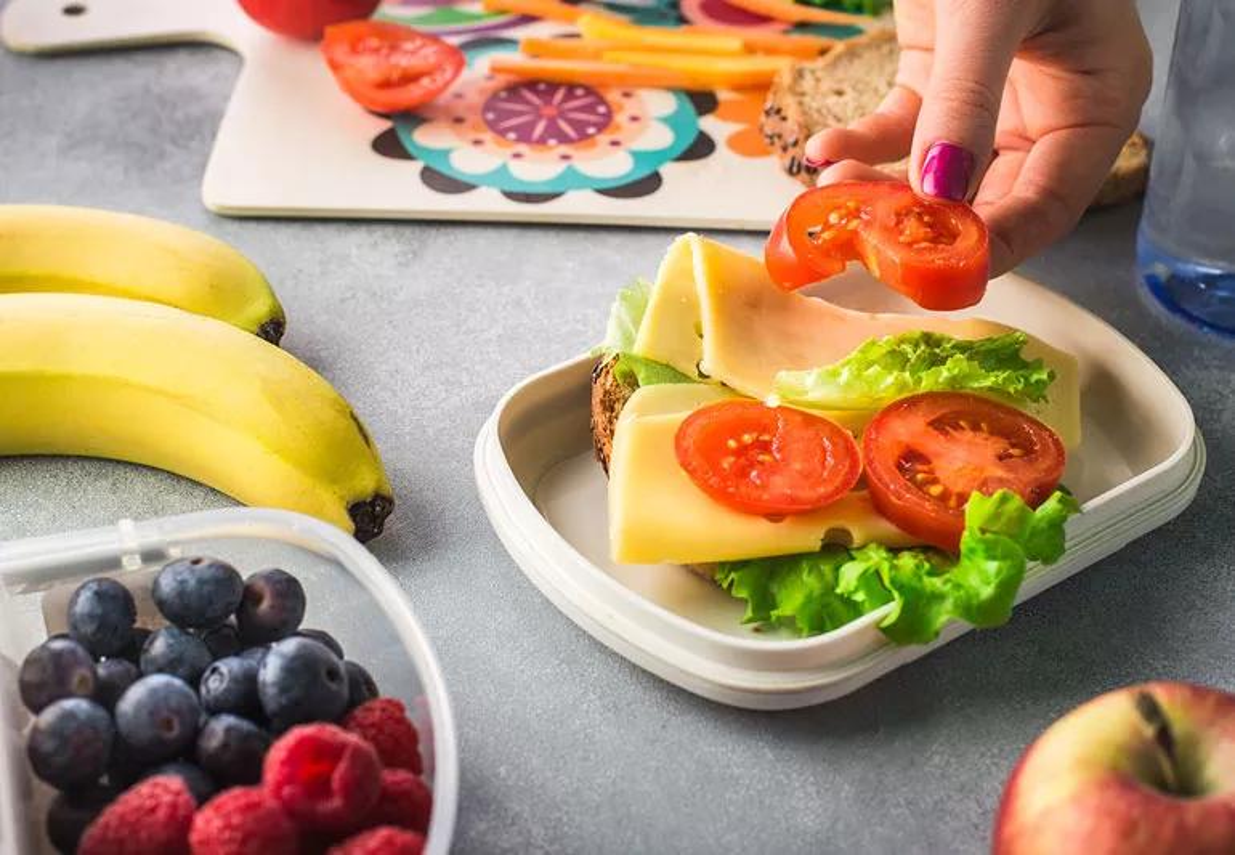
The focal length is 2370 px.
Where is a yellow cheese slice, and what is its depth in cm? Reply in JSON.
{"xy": [796, 331], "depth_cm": 63.0}
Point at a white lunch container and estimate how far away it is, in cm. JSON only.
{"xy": [854, 655], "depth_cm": 55.2}
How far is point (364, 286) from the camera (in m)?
0.713
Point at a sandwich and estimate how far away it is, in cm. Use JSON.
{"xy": [828, 446], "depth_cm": 58.3}
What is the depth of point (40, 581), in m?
0.533
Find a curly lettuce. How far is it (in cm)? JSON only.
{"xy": [908, 575], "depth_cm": 55.6}
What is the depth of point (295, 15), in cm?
82.5
